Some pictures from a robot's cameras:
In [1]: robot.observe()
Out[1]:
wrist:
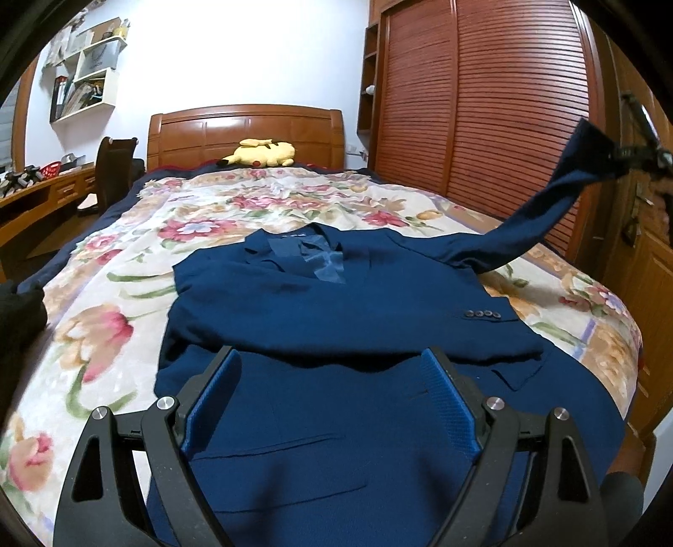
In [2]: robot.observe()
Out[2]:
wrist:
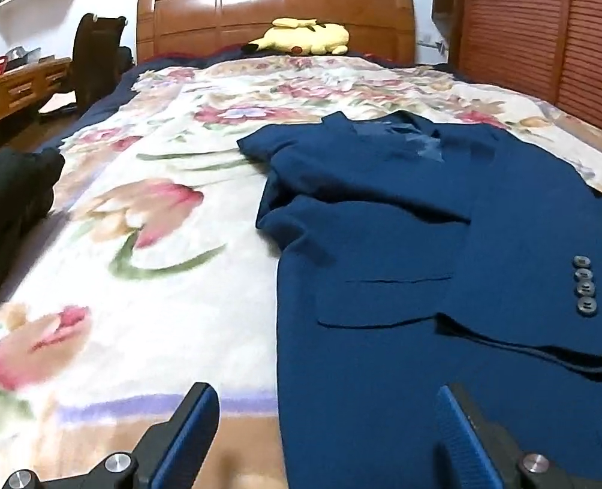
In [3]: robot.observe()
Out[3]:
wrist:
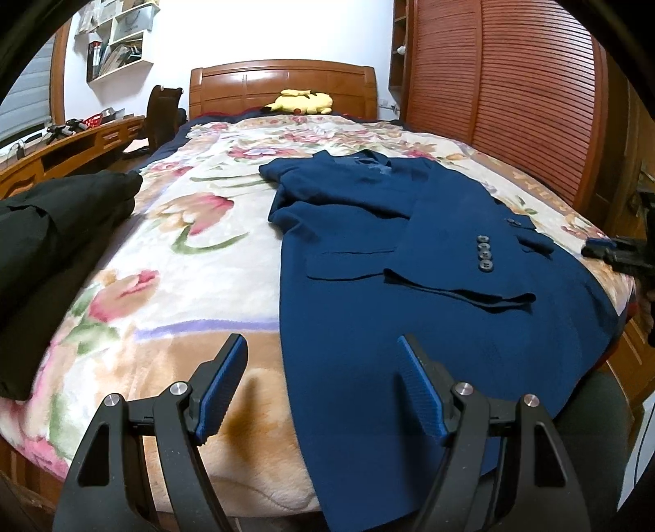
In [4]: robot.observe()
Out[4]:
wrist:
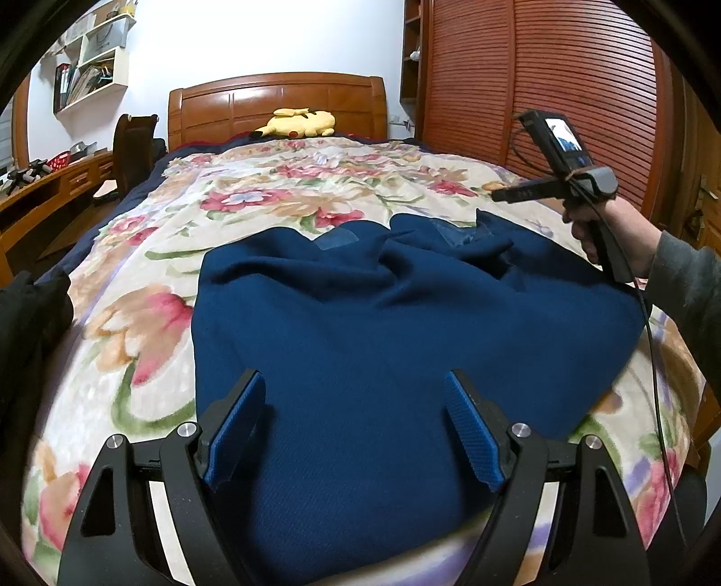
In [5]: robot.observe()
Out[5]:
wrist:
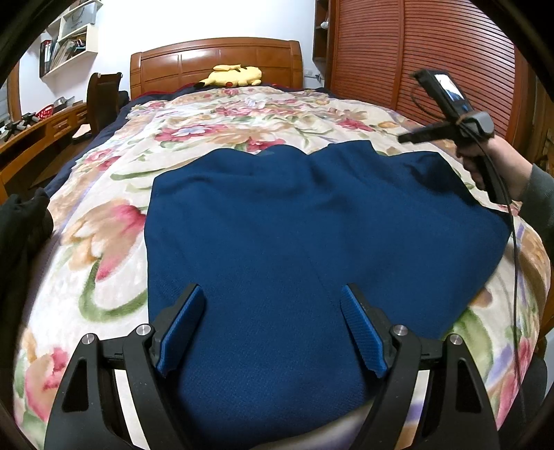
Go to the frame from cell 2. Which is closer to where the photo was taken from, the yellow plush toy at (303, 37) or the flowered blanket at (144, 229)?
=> The flowered blanket.
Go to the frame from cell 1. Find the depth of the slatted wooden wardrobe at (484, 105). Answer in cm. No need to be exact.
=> 74 centimeters.
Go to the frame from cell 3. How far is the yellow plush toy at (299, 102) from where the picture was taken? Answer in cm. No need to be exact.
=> 138 centimeters.
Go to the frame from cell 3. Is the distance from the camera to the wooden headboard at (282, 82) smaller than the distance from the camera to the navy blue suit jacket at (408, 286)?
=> No.
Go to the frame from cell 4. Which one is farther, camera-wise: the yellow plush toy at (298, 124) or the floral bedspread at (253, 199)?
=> The yellow plush toy.
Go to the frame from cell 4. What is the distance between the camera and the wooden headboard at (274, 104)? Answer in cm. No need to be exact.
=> 131 centimeters.
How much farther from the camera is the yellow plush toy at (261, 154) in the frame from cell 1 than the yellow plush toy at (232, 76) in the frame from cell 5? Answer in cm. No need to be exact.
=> 22 centimeters.
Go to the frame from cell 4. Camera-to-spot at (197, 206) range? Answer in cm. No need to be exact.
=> 50 centimeters.
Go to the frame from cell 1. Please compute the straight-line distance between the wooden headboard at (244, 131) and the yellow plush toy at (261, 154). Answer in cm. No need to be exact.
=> 28 centimeters.
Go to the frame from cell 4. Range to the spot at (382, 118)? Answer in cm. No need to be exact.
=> 159 centimeters.
